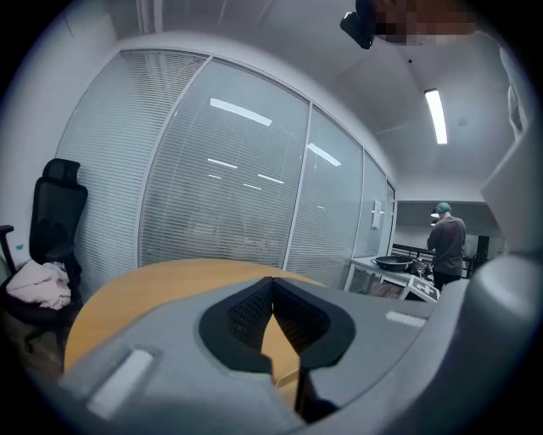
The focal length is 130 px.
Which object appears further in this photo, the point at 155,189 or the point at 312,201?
the point at 312,201

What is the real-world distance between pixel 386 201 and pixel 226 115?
3.03 metres

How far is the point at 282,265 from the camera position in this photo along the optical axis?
41.37 inches

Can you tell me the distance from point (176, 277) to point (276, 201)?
0.80 meters

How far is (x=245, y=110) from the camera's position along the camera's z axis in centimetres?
83.6

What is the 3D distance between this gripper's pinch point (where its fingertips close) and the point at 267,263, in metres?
0.94

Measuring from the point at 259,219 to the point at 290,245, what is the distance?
36.1 cm

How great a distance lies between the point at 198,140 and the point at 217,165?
0.22m

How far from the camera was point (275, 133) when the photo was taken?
95.7 centimetres

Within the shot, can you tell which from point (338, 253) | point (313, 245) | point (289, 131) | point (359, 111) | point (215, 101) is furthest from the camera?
point (359, 111)

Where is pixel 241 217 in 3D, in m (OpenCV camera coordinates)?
(-0.209, 0.016, 0.884)

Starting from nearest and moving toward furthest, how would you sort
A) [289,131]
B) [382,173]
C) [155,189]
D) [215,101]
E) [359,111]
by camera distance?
[155,189] → [215,101] → [289,131] → [359,111] → [382,173]

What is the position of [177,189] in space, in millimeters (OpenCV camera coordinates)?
(-586, -162, 693)

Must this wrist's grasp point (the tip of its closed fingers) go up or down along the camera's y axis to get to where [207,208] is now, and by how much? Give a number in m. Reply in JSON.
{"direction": "up", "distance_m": 0.100}

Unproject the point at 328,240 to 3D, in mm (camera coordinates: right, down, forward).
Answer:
(618, 261, 1294)

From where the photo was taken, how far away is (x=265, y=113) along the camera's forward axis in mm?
909

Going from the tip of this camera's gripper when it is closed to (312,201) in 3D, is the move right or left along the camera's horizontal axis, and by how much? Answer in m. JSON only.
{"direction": "right", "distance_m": 0.378}

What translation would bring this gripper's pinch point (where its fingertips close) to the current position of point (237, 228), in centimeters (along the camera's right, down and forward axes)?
(-24.0, 3.4, 76.7)

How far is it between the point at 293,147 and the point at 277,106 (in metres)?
0.42

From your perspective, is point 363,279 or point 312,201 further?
point 363,279

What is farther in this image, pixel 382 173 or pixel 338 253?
pixel 382 173

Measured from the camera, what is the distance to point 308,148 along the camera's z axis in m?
1.10

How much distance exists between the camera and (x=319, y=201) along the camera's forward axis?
3.924 ft

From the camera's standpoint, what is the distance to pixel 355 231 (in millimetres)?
1543

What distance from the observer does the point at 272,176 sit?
970 millimetres

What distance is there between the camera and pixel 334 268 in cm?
138.7

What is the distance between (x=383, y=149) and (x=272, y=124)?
262.4cm
